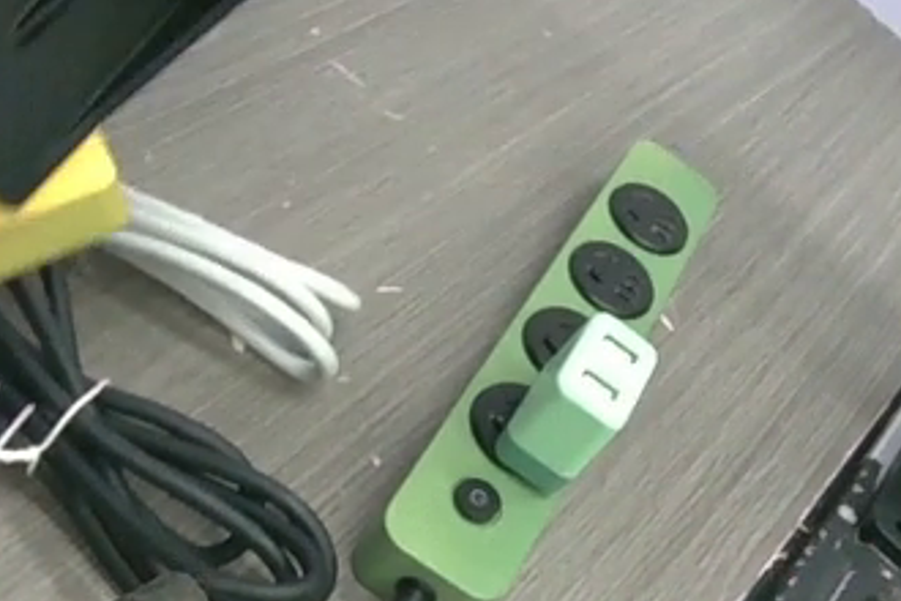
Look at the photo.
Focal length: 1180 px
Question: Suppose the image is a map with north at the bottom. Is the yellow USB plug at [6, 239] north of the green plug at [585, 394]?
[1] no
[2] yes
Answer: [1]

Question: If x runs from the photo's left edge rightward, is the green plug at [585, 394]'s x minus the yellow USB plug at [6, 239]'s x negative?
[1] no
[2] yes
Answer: [1]

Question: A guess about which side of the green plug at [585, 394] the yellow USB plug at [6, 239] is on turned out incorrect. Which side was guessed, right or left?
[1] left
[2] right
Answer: [2]

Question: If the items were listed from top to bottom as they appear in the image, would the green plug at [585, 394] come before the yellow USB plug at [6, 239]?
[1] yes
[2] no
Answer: [2]

